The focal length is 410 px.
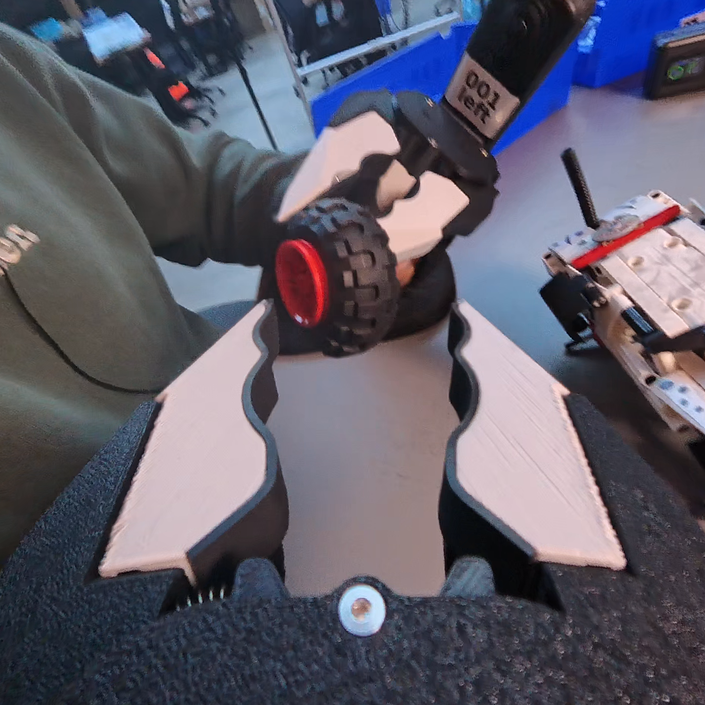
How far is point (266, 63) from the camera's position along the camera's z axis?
493.0 cm

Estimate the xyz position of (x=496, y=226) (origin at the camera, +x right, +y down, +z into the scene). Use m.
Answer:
(0.142, -0.126, 0.399)

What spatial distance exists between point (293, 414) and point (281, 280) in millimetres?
175

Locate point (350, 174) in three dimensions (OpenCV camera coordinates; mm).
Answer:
(-1, -78, 179)

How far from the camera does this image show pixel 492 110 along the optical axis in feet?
0.749

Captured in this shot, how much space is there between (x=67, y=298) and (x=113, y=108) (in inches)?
7.74

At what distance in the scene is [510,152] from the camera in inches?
19.50

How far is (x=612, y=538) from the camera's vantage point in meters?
0.063

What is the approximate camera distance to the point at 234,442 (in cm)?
8.1

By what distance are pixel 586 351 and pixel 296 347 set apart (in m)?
0.221

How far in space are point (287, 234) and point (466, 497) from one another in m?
0.111

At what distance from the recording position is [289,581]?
230 millimetres

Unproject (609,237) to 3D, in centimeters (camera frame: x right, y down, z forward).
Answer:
(13.6, -6.1, 21.3)

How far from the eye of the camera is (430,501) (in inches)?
9.26

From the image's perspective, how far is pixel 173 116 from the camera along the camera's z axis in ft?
14.230

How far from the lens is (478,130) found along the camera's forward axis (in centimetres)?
24.2
